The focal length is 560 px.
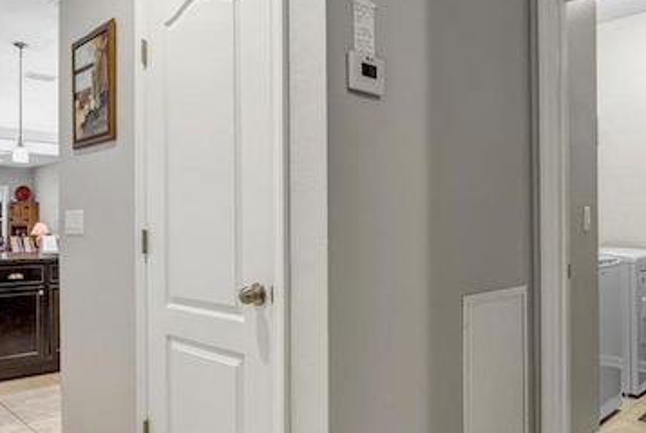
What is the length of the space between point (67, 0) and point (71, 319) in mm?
1547

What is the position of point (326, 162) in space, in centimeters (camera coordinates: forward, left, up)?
(148, 0, 14)

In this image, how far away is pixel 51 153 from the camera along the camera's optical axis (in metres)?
10.0

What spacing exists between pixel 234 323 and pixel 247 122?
62 cm

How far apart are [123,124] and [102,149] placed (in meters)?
0.22

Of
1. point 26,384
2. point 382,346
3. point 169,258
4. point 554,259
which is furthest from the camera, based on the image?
point 26,384

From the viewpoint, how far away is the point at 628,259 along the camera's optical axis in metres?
3.78

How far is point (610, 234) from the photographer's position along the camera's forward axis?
469cm

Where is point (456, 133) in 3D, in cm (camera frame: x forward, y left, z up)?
(197, -45, 28)

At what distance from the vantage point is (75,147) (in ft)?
8.49

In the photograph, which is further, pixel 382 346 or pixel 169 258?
pixel 169 258

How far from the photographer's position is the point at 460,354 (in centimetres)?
196

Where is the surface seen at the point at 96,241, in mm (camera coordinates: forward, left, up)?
(2440, 1017, -114)

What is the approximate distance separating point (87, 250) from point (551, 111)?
6.79ft

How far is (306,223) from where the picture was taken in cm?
152

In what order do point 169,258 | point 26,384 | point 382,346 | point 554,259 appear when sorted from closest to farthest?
point 382,346 → point 169,258 → point 554,259 → point 26,384

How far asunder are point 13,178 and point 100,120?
13420 millimetres

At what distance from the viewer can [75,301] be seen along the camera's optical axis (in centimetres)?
260

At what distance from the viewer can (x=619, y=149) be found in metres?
4.64

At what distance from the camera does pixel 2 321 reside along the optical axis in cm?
392

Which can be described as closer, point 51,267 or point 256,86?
point 256,86

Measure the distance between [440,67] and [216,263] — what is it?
97cm

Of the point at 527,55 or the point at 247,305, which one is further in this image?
the point at 527,55
